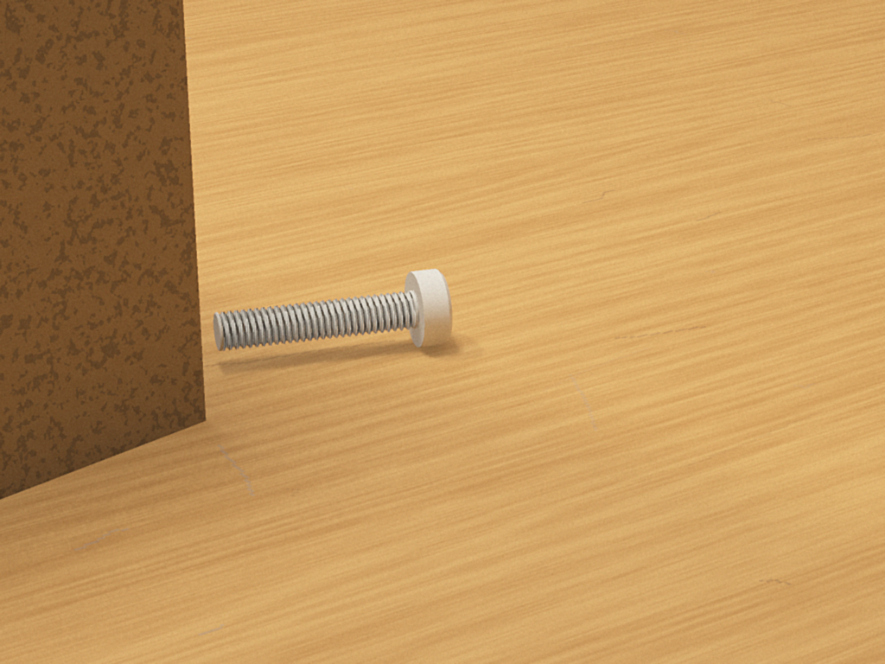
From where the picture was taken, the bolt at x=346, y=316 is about 46 cm away.
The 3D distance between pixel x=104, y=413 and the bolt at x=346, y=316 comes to 6 cm.
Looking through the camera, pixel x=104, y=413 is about 42 cm away.
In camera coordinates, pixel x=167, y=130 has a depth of 41 cm.
